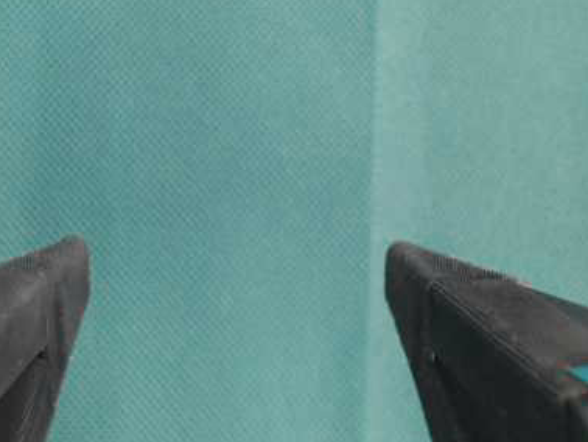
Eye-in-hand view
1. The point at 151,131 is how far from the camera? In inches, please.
The camera is 8.8 inches from the point at 151,131.
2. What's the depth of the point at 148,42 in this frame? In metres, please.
Depth: 0.223 metres.
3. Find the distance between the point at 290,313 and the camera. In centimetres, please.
Looks like 22.9 centimetres.
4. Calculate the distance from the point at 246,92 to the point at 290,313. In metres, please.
Around 0.052 metres, point to point.
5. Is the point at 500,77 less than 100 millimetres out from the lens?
No.
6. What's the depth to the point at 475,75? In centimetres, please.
Roughly 23.7 centimetres from the viewpoint.
